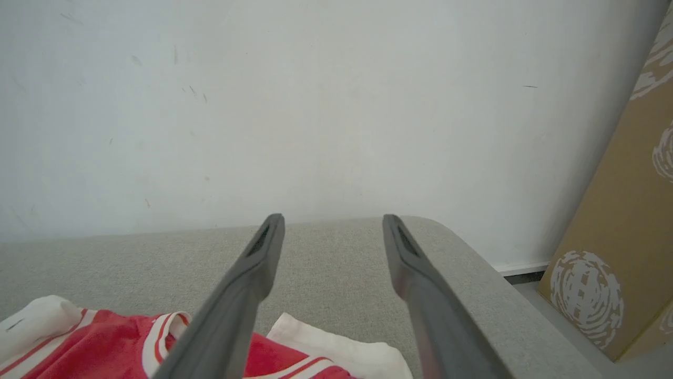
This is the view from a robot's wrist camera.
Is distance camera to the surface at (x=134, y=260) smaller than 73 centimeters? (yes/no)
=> Yes.
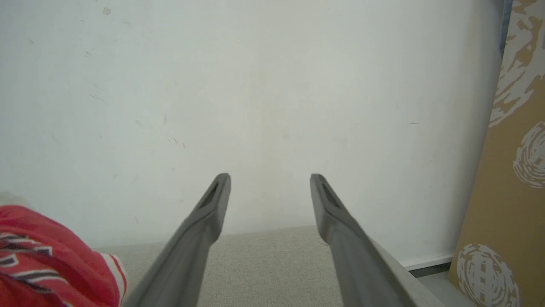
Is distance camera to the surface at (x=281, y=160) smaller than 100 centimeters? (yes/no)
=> Yes.
